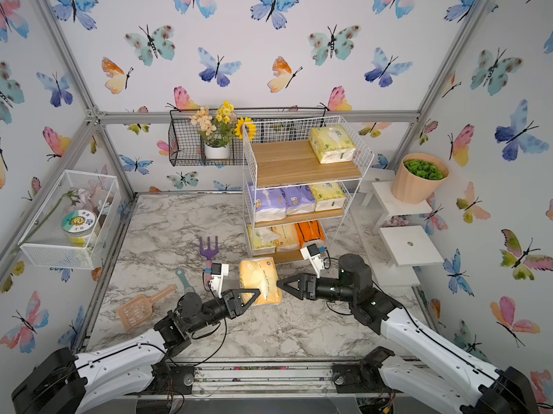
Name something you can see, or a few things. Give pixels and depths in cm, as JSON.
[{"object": "green tissue pack middle shelf", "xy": [331, 196], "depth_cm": 80.1}, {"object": "artificial pink flower stem", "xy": [79, 198], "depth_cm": 76.5}, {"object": "pale yellow tissue pack bottom", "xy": [259, 237], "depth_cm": 100.0}, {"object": "pink pot with green plant", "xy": [418, 175], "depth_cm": 79.5}, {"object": "flower pot with yellow flowers", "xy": [215, 129], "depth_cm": 86.7}, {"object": "white lower step shelf", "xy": [408, 246], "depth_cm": 86.3}]
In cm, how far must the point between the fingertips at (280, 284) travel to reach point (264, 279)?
5.8
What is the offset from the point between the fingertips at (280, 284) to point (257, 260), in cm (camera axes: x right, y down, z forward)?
-6.4, -6.6, -0.1
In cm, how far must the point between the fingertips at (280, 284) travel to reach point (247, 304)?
11.1
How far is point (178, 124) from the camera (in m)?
0.95
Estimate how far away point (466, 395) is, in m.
0.43
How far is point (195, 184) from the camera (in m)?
1.24
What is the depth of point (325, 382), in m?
0.75
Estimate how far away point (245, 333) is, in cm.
84.1
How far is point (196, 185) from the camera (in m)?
1.25
